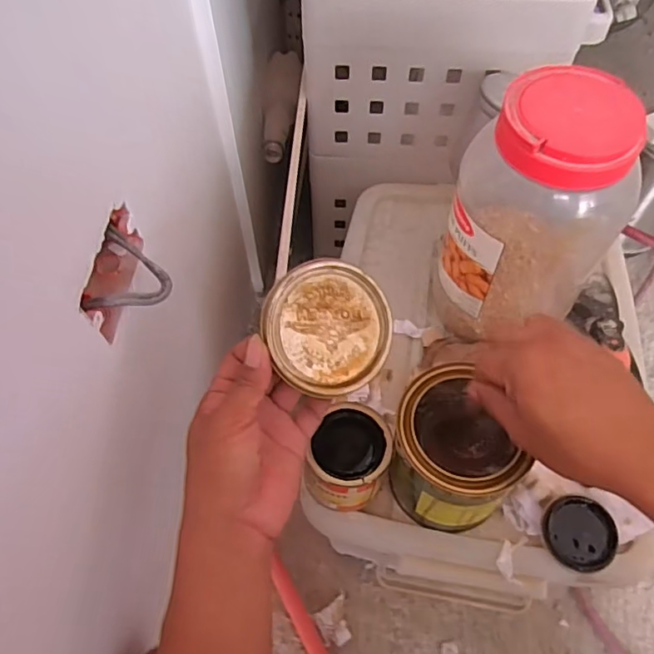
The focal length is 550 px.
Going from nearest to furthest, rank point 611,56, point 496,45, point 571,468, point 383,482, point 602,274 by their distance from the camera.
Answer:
point 571,468, point 383,482, point 496,45, point 602,274, point 611,56

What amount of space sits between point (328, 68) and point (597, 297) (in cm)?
40.2

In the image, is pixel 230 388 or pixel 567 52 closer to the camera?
pixel 230 388

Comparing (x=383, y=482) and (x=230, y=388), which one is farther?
(x=383, y=482)

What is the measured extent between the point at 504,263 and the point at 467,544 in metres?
0.29

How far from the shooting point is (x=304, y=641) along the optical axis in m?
0.67

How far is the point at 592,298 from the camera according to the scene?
2.072ft

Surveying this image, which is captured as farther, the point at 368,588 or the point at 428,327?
the point at 368,588

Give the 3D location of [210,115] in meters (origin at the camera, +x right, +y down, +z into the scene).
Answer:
(-0.133, -0.241, 0.627)

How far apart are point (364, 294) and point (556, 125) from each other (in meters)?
0.19

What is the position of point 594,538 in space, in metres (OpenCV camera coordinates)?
(0.234, 0.185, 0.482)

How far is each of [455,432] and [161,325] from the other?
27.5 centimetres

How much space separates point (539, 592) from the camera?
0.48 m

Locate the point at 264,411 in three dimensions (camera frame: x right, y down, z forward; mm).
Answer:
(-45, 60, 393)

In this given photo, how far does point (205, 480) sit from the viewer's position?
1.135ft

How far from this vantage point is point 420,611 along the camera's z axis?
2.304 feet

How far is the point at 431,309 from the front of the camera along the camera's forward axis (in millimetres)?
634

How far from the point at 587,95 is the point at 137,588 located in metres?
0.53

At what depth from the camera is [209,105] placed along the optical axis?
617 millimetres

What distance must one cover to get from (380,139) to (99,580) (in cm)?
56.2

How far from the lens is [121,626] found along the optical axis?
1.411ft

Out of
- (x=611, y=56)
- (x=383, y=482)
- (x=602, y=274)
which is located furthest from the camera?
(x=611, y=56)

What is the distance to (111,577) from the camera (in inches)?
16.34
